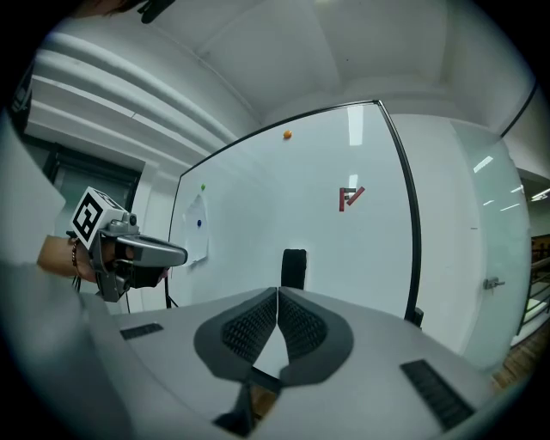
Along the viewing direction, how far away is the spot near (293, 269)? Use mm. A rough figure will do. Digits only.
304
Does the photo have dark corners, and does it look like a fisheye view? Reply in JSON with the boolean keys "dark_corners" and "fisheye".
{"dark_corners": true, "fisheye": true}
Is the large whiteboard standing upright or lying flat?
Standing upright
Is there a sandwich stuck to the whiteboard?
No, there is no sandwich on the whiteboard.
